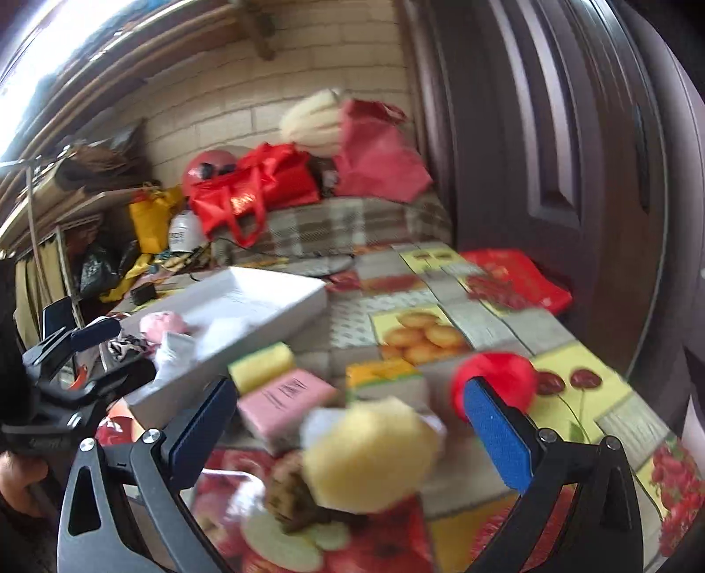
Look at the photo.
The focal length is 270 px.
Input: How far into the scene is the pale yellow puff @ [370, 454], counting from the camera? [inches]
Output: About 4.3 in.
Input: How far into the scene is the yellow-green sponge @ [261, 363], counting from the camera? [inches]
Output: About 8.9 in.
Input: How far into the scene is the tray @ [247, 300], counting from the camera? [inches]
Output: About 17.6 in.
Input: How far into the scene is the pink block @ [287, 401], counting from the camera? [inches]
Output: About 7.6 in.
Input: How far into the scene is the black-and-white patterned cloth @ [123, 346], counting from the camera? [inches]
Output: About 10.6 in.
